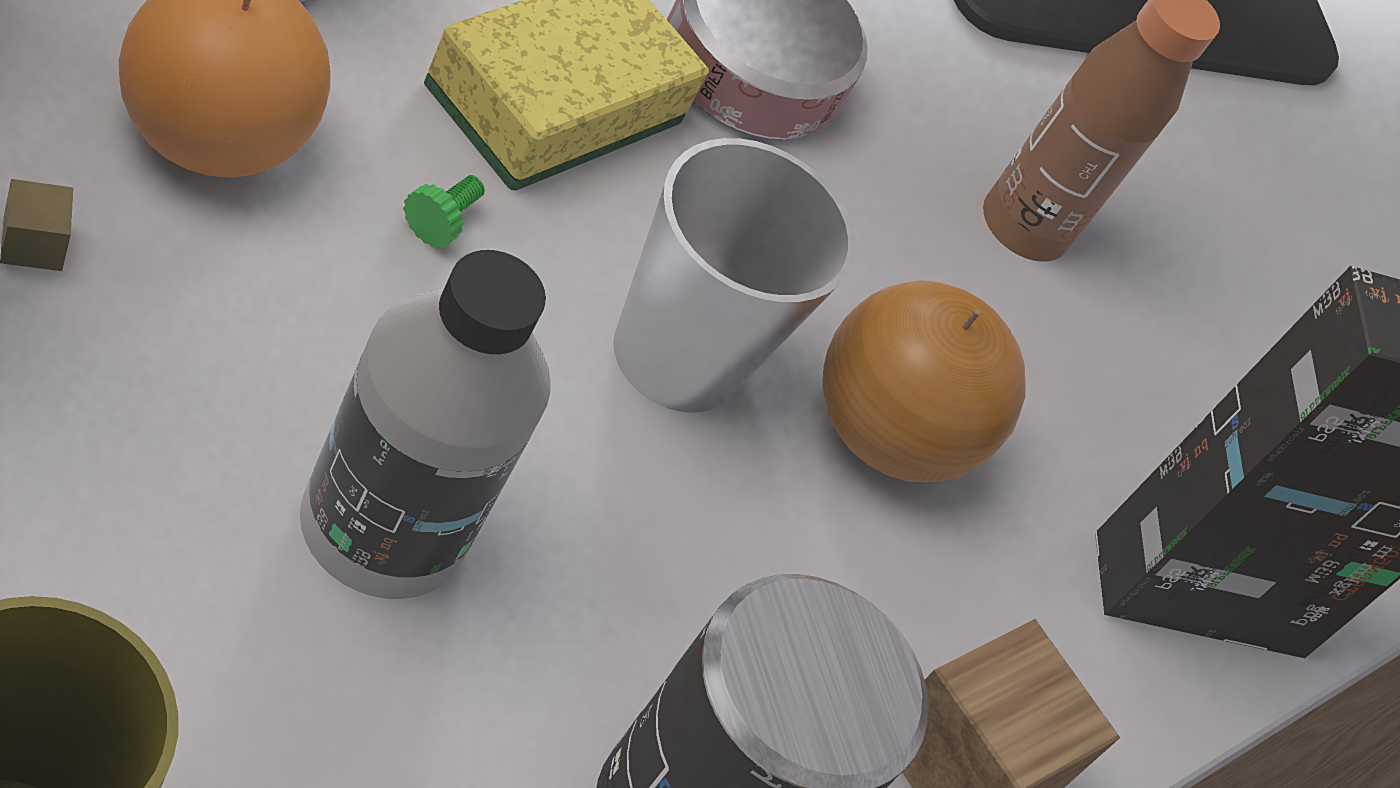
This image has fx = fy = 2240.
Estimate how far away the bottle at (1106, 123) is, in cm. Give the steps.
Real size ≈ 4.2 cm
Opposite edges: (1062, 91), (1144, 152)
Apparent size = √((1144 - 1062)² + (152 - 91)²) = 102 px
Depth = focal length · real size / apparent size = 2240 · 4.2 / 102 = 92.2 cm
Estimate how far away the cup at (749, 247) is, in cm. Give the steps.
Real size ≈ 10.4 cm
Opposite edges: (696, 411), (782, 151)
Apparent size = √((782 - 696)² + (411 - 151)²) = 274 px
Depth = focal length · real size / apparent size = 2240 · 10.4 / 274 = 85.0 cm
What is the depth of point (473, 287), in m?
0.673
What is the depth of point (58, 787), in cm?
67.2
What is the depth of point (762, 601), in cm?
68.1
